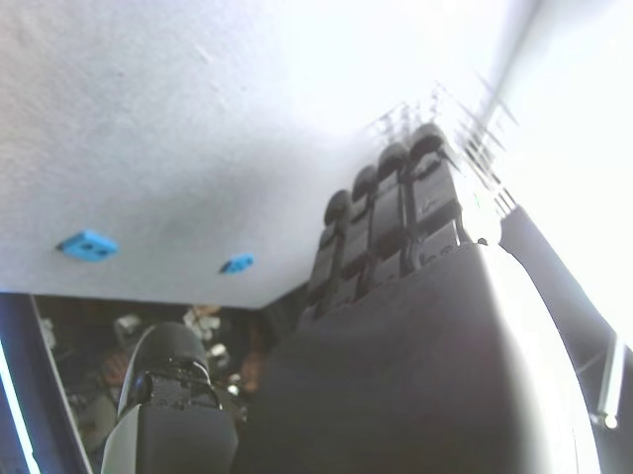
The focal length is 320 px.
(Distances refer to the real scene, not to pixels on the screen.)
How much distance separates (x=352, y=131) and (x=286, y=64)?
0.143 metres

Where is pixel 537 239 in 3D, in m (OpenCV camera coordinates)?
(0.397, -0.025, 0.650)

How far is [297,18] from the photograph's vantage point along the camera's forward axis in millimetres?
218

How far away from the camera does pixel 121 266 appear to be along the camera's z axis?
0.363 metres

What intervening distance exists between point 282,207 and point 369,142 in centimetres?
14.5

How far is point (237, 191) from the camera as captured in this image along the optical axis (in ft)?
1.171

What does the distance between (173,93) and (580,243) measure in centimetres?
64.3

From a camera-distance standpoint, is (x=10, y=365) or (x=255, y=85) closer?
(x=255, y=85)

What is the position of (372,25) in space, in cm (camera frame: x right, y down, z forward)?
(2.7, -18.2, 25.9)

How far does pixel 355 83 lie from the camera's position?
0.308 metres

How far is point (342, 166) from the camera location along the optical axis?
43.6cm

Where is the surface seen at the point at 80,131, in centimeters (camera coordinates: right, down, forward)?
(-16.3, -7.6, 20.3)

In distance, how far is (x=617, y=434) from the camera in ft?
2.008

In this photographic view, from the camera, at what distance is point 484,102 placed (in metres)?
0.502

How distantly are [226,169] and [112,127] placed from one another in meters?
0.110

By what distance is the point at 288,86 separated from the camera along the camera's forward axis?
10.46 inches

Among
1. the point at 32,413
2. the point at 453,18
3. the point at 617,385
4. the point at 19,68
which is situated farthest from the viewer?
the point at 617,385

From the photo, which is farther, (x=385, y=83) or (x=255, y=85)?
(x=385, y=83)

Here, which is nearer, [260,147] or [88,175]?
[88,175]

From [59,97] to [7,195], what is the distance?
0.087m

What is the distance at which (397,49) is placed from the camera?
29.9 cm

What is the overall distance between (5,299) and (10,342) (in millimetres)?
72

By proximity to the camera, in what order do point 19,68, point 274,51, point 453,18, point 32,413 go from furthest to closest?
point 32,413
point 453,18
point 274,51
point 19,68
